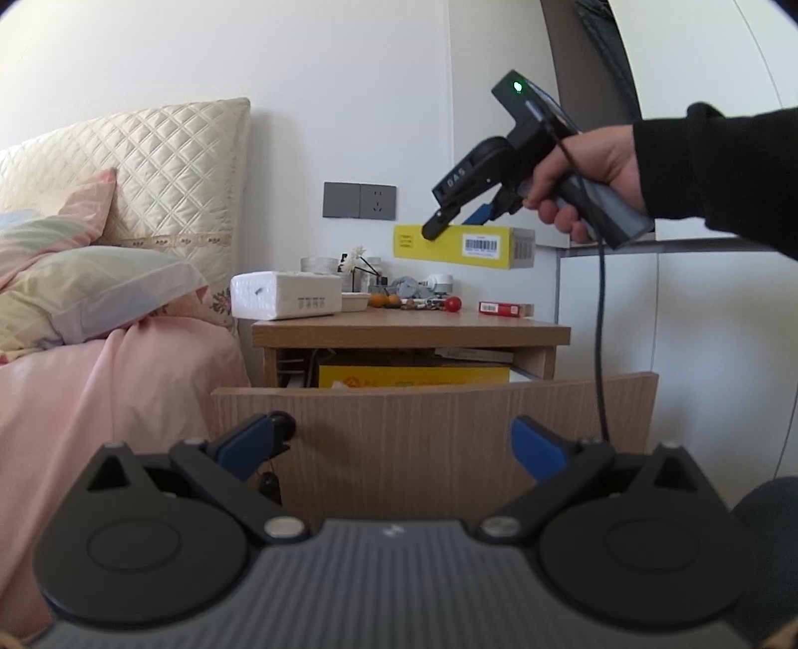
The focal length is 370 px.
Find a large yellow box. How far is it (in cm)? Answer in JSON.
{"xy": [492, 246], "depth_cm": 33.8}
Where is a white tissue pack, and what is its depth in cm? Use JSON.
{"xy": [259, 296], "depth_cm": 42.7}
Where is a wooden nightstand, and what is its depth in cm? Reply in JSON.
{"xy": [533, 341], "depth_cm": 44.4}
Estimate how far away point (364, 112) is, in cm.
79.4
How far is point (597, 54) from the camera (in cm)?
86.6
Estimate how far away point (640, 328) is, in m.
0.66
